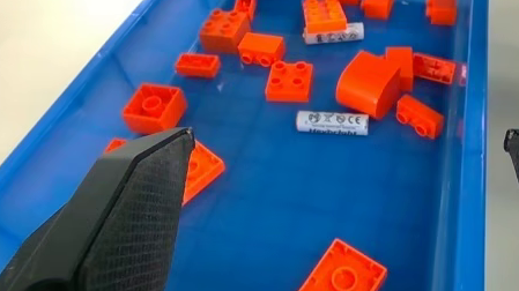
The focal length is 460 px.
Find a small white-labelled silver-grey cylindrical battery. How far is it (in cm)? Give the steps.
Pixel: (310, 121)
Edge pixels: (296, 121), (367, 125)
Apparent span = sqrt((367 - 296)**2 + (125 - 121)**2) = 71 px
True span ~ 4.3 cm
Distance from the camera = focal length * true span / apparent span = 460 * 4.3 / 71 = 27.9 cm
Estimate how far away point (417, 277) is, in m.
0.216
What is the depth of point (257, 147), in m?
0.281
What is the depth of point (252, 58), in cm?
32.6
